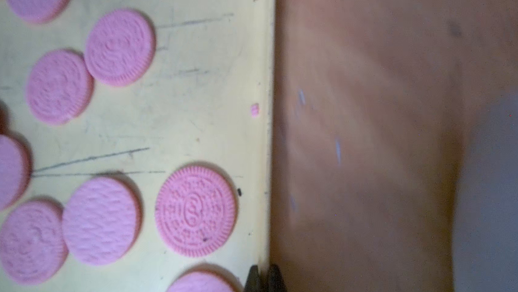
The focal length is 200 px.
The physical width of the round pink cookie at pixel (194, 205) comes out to 4.2 centimeters.
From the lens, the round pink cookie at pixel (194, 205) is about 10.3 centimeters away.
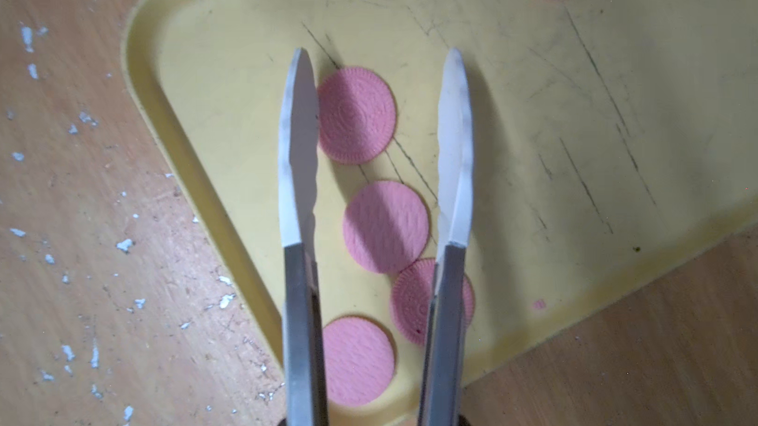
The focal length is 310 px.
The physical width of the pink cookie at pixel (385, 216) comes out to 4.3 centimeters.
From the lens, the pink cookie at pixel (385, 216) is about 15.8 centimeters away.
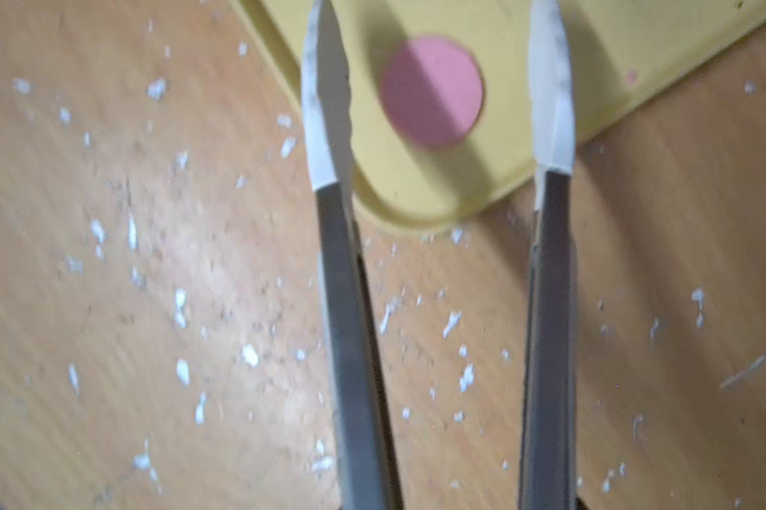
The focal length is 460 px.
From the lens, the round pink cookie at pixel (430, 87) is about 19.5 centimeters away.
